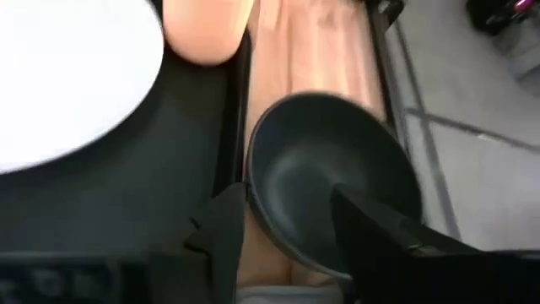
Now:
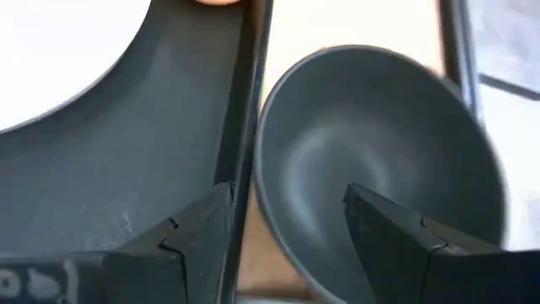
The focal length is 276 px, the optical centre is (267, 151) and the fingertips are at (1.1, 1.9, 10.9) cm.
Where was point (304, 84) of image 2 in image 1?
[279, 119]
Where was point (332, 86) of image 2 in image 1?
[300, 121]
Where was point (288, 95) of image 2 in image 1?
[268, 128]
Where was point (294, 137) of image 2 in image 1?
[272, 159]
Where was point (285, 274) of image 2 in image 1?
[271, 265]
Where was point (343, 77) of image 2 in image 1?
[308, 114]
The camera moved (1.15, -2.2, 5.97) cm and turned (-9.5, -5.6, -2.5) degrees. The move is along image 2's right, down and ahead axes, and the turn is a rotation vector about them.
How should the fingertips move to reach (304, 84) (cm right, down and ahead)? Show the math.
Match in image 1: (279, 119)
Lens distortion: small, but there's too little parallax to triangulate reliably
Depth by eye ≈ 16.2 cm
Right of the camera = (x − centre x) × depth ÷ focal length = (304 − 267) × 16.2 ÷ 276 = 2.2 cm
Down from the camera = (y − centre y) × depth ÷ focal length = (84 − 151) × 16.2 ÷ 276 = -3.9 cm
From the fingertips = (right, down, depth) − fingertips = (2.2, -3.9, 16.2) − (1.1, 1.9, 10.9) = (1.1, -5.8, 5.3) cm
Between the fingers? no
